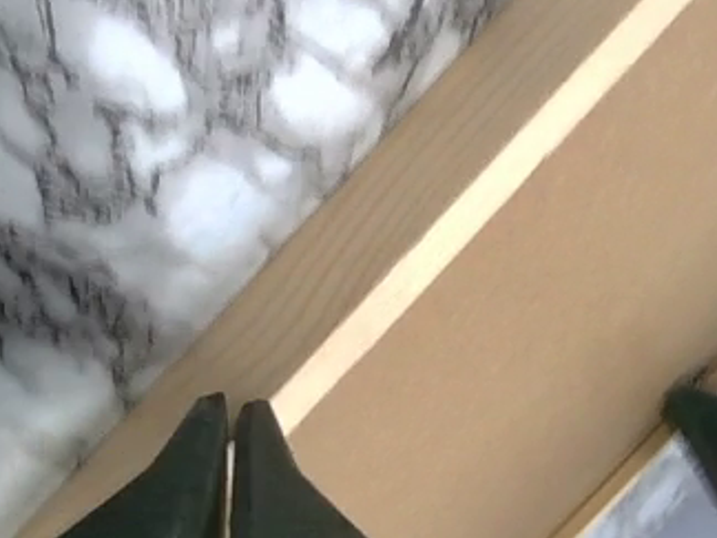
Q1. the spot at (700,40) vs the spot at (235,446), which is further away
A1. The spot at (700,40).

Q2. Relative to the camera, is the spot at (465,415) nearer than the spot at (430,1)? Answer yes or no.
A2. No.

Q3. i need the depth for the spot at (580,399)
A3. About 31.6 centimeters.

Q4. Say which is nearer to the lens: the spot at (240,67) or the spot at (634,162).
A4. The spot at (240,67).

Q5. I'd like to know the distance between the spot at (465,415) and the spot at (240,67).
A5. About 14.5 centimeters.

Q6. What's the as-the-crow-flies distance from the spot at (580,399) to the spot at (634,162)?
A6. About 11.9 centimeters.

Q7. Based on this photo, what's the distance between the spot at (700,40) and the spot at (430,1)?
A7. About 8.7 centimeters.

